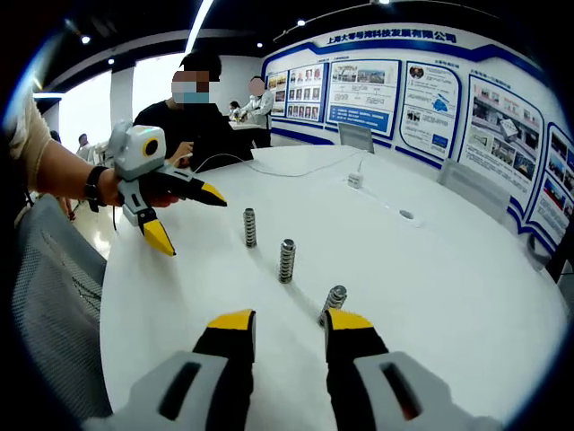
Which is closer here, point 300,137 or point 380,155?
point 380,155

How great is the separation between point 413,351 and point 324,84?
3.25m

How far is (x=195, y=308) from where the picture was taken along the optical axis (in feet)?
0.57

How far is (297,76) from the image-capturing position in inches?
110.19

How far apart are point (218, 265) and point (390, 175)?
2.287ft

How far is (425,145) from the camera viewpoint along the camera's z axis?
1532mm

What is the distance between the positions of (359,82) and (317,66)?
3.156ft

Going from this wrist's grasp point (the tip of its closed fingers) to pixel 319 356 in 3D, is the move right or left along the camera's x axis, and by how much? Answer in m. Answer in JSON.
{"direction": "right", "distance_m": 0.023}

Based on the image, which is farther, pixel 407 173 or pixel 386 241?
pixel 407 173

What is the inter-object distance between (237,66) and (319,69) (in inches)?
91.48

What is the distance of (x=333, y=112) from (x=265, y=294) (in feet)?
9.62

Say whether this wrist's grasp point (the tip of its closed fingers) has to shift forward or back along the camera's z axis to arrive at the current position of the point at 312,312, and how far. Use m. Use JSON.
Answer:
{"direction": "forward", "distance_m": 0.061}

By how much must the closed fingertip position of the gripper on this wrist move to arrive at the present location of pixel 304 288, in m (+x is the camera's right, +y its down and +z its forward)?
(0.012, 0.016, 0.088)

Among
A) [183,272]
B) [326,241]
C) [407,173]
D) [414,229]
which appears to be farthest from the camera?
[407,173]

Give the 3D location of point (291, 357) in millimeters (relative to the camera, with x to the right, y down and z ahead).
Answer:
(0, 124, 142)

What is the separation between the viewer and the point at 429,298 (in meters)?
0.20

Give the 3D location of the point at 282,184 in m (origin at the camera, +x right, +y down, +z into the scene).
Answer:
(-0.019, -0.096, 0.475)

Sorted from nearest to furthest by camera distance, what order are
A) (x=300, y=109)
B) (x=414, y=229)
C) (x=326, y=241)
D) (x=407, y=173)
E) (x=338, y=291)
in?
(x=338, y=291)
(x=326, y=241)
(x=414, y=229)
(x=407, y=173)
(x=300, y=109)

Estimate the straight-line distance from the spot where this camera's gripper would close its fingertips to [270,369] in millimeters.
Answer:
72

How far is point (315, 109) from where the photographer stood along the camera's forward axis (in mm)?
2748

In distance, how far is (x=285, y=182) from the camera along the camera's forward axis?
0.48 meters

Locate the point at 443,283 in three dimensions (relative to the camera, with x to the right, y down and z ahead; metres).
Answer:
(0.242, 0.096, 0.215)

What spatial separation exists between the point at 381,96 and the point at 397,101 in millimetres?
239

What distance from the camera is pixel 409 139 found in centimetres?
167.4

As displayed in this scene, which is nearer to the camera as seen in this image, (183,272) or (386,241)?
(183,272)

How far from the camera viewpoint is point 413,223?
14.31 inches

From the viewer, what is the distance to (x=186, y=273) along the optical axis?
21.3 centimetres
